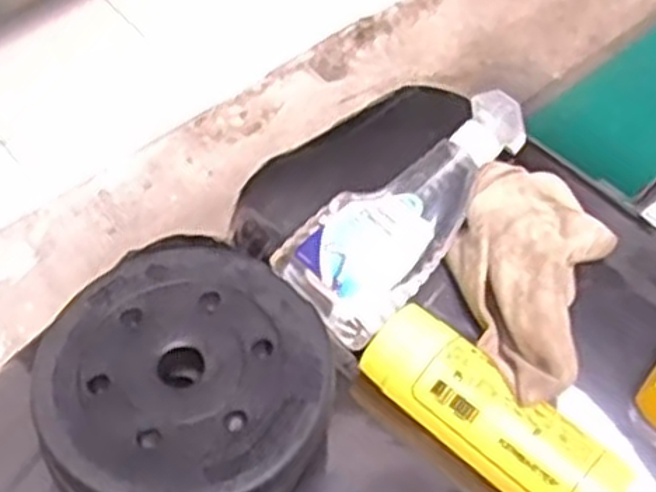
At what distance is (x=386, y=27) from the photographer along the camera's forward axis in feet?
5.80

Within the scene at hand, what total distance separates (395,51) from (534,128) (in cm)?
28.4

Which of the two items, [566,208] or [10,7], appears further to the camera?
[10,7]

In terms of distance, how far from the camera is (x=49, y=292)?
4.730 feet

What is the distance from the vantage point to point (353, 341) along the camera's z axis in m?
0.69

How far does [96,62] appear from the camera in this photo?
2.40 m

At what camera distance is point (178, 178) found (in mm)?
1529

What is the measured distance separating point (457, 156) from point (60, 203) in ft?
2.99

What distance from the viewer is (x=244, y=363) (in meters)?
0.59

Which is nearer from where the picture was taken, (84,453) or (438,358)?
(84,453)

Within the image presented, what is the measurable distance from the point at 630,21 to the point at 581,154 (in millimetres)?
285

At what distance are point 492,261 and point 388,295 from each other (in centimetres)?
7.6

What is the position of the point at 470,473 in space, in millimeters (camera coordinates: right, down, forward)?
(92, 148, 635)

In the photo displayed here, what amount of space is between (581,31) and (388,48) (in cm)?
34.3

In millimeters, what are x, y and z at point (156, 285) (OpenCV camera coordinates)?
(-114, 26, 633)

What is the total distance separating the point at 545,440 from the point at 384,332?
4.93 inches

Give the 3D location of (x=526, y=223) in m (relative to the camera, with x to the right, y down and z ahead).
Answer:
(0.141, -0.016, 0.693)

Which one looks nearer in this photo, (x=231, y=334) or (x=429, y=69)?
(x=231, y=334)

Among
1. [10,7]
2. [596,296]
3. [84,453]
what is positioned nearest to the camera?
[84,453]

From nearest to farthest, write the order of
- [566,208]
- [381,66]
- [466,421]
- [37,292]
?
[466,421] → [566,208] → [37,292] → [381,66]

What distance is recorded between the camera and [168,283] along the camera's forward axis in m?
0.63

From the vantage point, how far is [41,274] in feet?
4.76

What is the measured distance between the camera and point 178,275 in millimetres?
635
